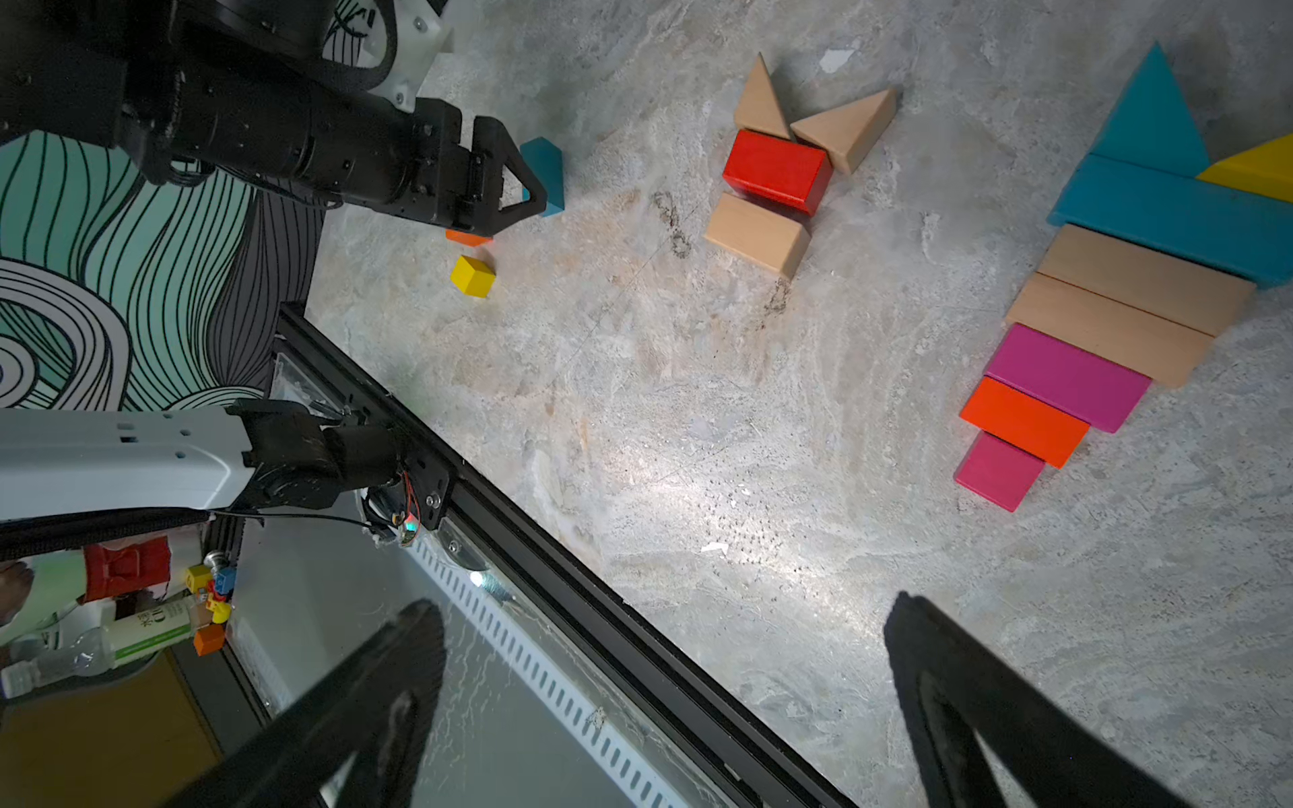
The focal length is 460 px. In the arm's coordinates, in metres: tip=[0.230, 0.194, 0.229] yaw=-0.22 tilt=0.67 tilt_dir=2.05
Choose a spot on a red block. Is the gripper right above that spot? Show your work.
Red block: at (776, 168)
Where the gripper would land: (819, 495)
Error right in the picture ≈ -0.020 m
Error up in the picture ≈ 0.192 m
Picture right, in the arm's axes = (cos(yaw), sin(yaw)) = (cos(-0.22), sin(-0.22)) = (0.976, -0.218)
Picture up, in the arm's axes = (-sin(yaw), cos(yaw)) = (0.218, 0.976)
Move = error right × picture right + error up × picture up = -0.020 × (0.976, -0.218) + 0.192 × (0.218, 0.976) = (0.022, 0.192) m
New position = tip + move = (0.230, 0.194) + (0.022, 0.192) = (0.252, 0.386) m
Length of the move = √(0.022² + 0.192²) = 0.193 m
Lined up (within 0.02 m)? 0.193 ≥ 0.02, so no
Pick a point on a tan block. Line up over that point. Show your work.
Tan block: at (758, 235)
Where the gripper would land: (819, 495)
Error right in the picture ≈ -0.031 m
Error up in the picture ≈ 0.154 m
Picture right, in the arm's axes = (cos(yaw), sin(yaw)) = (cos(-0.22), sin(-0.22)) = (0.976, -0.218)
Picture up, in the arm's axes = (-sin(yaw), cos(yaw)) = (0.218, 0.976)
Move = error right × picture right + error up × picture up = -0.031 × (0.976, -0.218) + 0.154 × (0.218, 0.976) = (0.003, 0.157) m
New position = tip + move = (0.230, 0.194) + (0.003, 0.157) = (0.233, 0.351) m
Length of the move = √(0.003² + 0.157²) = 0.157 m
Lined up before moving (within 0.02 m)? 0.157 ≥ 0.02, so no
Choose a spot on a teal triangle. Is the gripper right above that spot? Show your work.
Teal triangle: at (1150, 120)
Where the gripper would land: (819, 495)
Error right in the picture ≈ 0.149 m
Error up in the picture ≈ 0.175 m
Picture right, in the arm's axes = (cos(yaw), sin(yaw)) = (cos(-0.22), sin(-0.22)) = (0.976, -0.218)
Picture up, in the arm's axes = (-sin(yaw), cos(yaw)) = (0.218, 0.976)
Move = error right × picture right + error up × picture up = 0.149 × (0.976, -0.218) + 0.175 × (0.218, 0.976) = (0.184, 0.138) m
New position = tip + move = (0.230, 0.194) + (0.184, 0.138) = (0.414, 0.332) m
Length of the move = √(0.184² + 0.138²) = 0.230 m
Lined up (within 0.02 m)? 0.230 ≥ 0.02, so no
